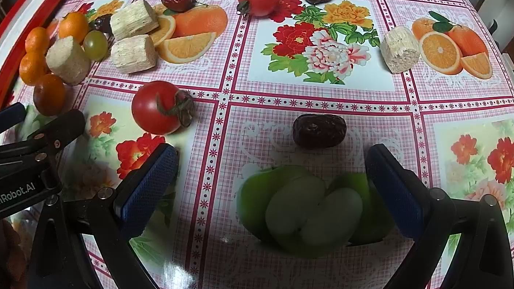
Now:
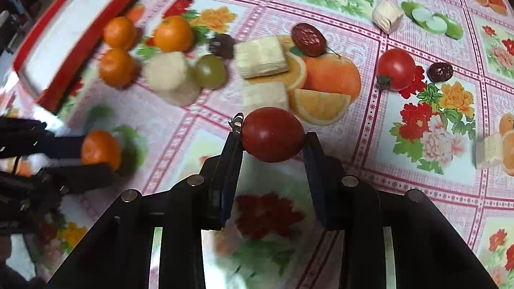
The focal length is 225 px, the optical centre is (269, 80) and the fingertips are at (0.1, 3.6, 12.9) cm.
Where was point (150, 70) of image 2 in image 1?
[49, 55]
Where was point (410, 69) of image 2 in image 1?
out of view
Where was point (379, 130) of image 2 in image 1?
[249, 54]
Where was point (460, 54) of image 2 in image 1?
out of view
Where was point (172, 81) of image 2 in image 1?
[62, 59]
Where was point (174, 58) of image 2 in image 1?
[66, 41]
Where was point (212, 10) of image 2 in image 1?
[106, 4]
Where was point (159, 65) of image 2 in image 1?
[55, 50]
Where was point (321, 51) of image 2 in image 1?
[189, 5]
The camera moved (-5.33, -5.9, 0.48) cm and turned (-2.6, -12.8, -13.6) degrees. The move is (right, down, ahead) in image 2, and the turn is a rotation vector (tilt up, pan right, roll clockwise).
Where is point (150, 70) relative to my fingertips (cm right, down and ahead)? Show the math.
Match in image 1: (49, 55)
Lens distortion: too large to triangulate
Estimated depth ≈ 14.7 cm
Right of the camera ≈ -8.7 cm
Down from the camera ≈ -0.8 cm
From the fingertips = (right, down, depth) - fingertips = (-8.7, -0.8, 14.7) - (0.1, 3.6, 12.9) = (-8.8, -4.4, 1.8) cm
Is that point where the fingertips would close? no
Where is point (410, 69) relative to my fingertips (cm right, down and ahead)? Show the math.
Match in image 1: out of view, so can't triangulate
Estimated depth ≈ 14.0 cm
Right of the camera ≈ 10.2 cm
Down from the camera ≈ -0.8 cm
From the fingertips = (right, down, depth) - fingertips = (10.2, -0.8, 14.0) - (0.1, 3.6, 12.9) = (10.1, -4.4, 1.1) cm
Is that point where the fingertips would close? no
